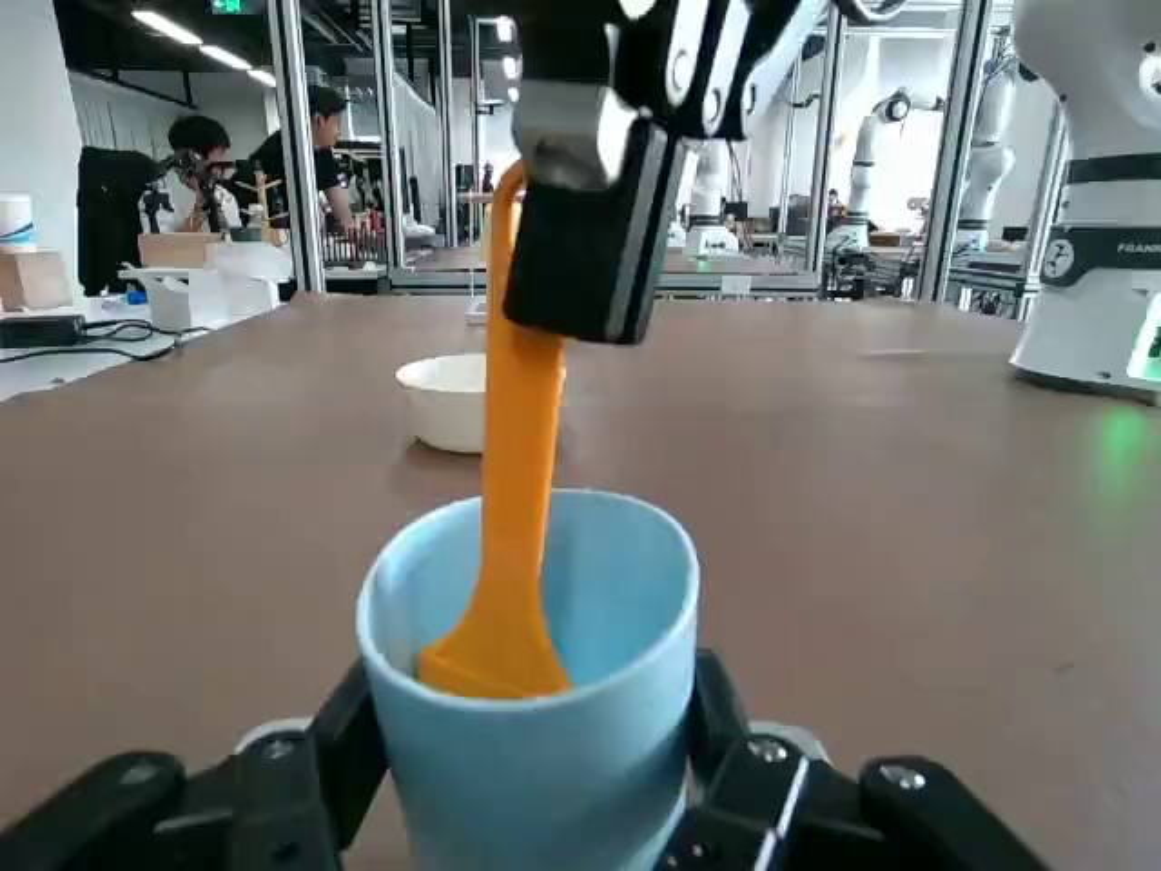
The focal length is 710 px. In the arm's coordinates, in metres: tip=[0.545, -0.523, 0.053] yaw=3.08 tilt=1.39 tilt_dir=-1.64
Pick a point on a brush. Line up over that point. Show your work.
Brush: pixel (507, 525)
Spot straight below the gripper: (551, 869)
Gap right in the image ~ -0.006 m
Gap up in the image ~ -0.016 m (as if seen from straight overhead; perspective puts the point's pixel above the landing spot)
Image right, in the arm's axes = (cos(yaw), sin(yaw)) = (cos(3.08), sin(3.08)) = (-0.998, 0.062)
Image up, in the arm's axes = (-sin(yaw), cos(yaw)) = (-0.062, -0.998)
Move = gap right * image right + gap up * image up = -0.006 * (-0.998, 0.062) + (-0.016) * (-0.062, -0.998) = (0.007, 0.016) m
Target = tip + move = (0.545, -0.523) + (0.007, 0.016) = (0.552, -0.507) m
Length of the move = sqrt(0.007**2 + 0.016**2) = 0.017 m
Lined up before moving (within 0.02 m)? 0.017 < 0.02, so yes
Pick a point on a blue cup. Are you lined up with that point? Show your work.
Blue cup: pixel (537, 724)
Spot straight below the gripper: (551, 869)
Gap right in the image ~ 0.002 m
Gap up in the image ~ -0.047 m (as if seen from straight overhead; perspective puts the point's pixel above the landing spot)
Image right, in the arm's axes = (cos(yaw), sin(yaw)) = (cos(3.08), sin(3.08)) = (-0.998, 0.062)
Image up, in the arm's axes = (-sin(yaw), cos(yaw)) = (-0.062, -0.998)
Move = gap right * image right + gap up * image up = 0.002 * (-0.998, 0.062) + (-0.047) * (-0.062, -0.998) = (0.001, 0.047) m
Target = tip + move = (0.545, -0.523) + (0.001, 0.047) = (0.546, -0.476) m
Length of the move = sqrt(0.001**2 + 0.047**2) = 0.047 m
Lined up (within 0.02 m)? 0.047 >= 0.02, so no
